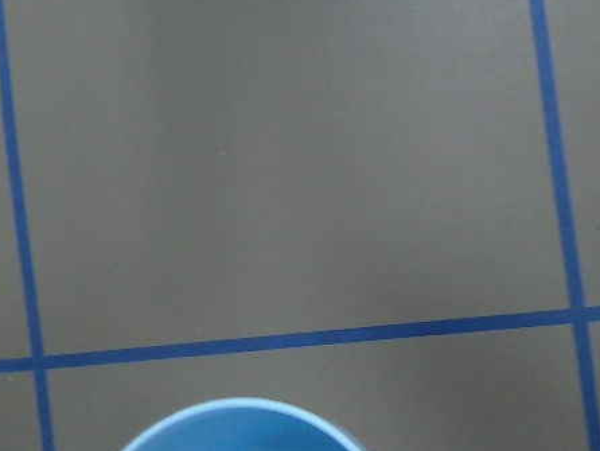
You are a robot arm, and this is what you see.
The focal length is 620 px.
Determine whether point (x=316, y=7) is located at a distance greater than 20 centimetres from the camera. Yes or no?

yes

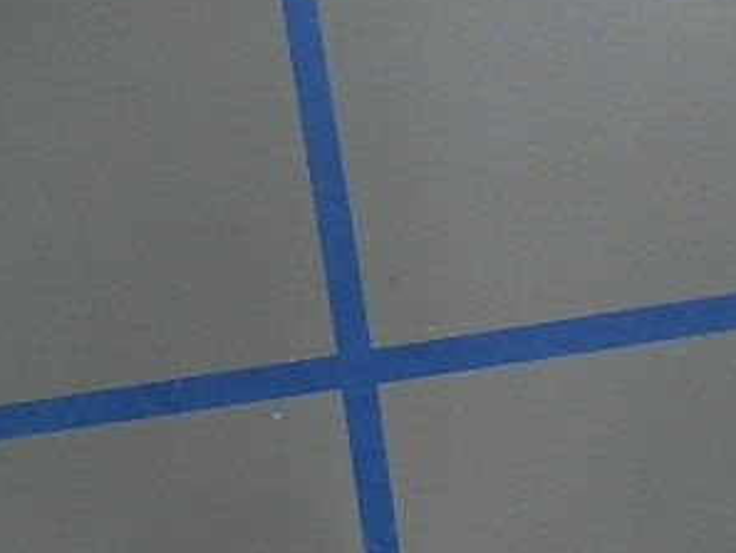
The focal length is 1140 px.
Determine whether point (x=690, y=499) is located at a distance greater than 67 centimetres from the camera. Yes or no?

no

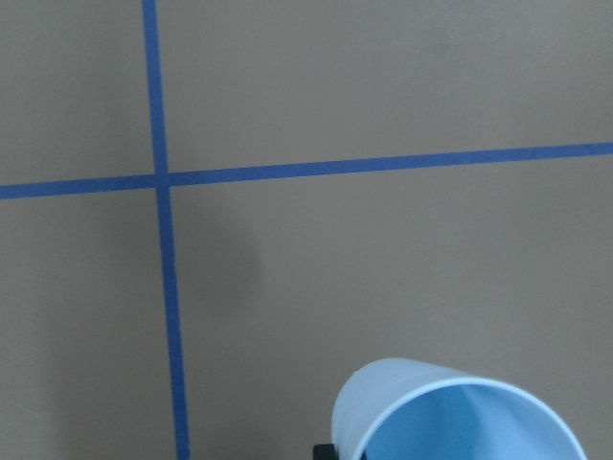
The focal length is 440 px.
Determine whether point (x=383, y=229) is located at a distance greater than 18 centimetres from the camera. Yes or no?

yes

